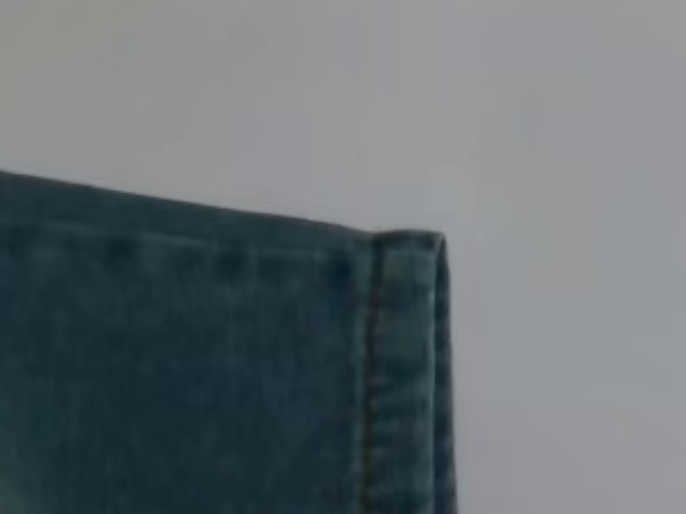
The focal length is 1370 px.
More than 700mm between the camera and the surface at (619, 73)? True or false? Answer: false
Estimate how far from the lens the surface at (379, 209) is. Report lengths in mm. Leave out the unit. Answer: 371
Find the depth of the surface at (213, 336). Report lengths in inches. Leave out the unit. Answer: 13.5
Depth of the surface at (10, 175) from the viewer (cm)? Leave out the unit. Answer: 37.1
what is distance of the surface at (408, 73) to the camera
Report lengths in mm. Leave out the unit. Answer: 403
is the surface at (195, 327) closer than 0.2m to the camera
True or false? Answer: false
